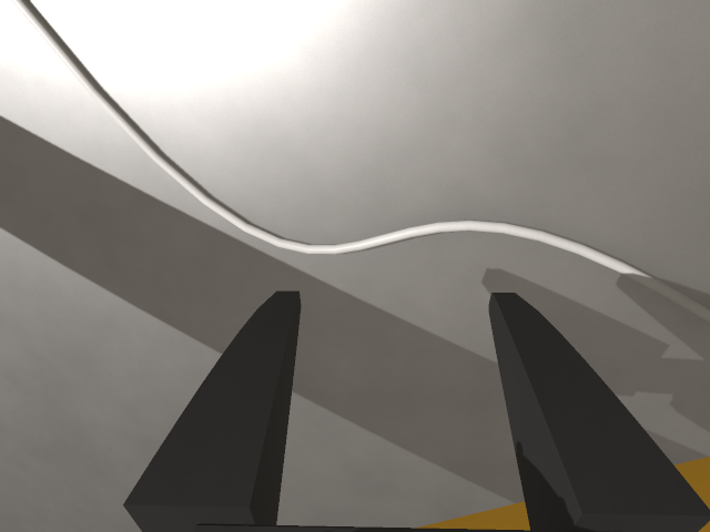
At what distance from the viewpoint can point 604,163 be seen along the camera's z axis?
0.214 meters

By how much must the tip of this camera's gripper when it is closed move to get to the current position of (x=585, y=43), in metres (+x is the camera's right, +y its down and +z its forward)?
(0.079, -0.101, 0.025)

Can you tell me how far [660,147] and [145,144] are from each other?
24.8 cm

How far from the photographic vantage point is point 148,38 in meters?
0.233

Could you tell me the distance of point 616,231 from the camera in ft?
0.747

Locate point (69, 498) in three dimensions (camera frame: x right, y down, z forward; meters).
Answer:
(-0.282, 0.229, 0.474)

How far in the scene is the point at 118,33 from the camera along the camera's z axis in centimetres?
23.5

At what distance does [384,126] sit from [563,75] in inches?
3.12

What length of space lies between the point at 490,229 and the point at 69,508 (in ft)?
1.659

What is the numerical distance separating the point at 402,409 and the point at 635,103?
0.709 feet

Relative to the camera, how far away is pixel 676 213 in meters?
0.218

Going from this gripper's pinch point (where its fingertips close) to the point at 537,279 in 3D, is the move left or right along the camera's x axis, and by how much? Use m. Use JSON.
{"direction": "right", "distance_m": 0.080}

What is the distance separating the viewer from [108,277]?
31.7 centimetres

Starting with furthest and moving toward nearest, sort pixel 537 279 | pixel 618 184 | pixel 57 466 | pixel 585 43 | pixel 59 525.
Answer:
pixel 59 525 > pixel 57 466 > pixel 537 279 > pixel 618 184 > pixel 585 43

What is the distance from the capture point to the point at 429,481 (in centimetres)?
34.3

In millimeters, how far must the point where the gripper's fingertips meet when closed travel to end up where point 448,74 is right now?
108

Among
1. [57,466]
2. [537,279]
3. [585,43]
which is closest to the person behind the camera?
[585,43]

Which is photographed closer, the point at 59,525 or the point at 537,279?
the point at 537,279

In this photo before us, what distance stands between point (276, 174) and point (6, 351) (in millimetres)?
292

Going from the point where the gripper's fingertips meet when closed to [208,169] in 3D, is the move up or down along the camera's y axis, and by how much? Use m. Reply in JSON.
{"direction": "up", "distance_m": 0.064}

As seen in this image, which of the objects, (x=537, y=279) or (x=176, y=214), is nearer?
(x=537, y=279)

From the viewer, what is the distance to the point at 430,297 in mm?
269

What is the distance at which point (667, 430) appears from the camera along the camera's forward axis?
276mm

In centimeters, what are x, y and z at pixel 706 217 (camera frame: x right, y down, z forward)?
(15.8, -2.2, 21.6)

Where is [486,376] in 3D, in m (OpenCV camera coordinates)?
(0.078, 0.066, 0.287)

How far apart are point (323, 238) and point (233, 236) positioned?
5.4 cm
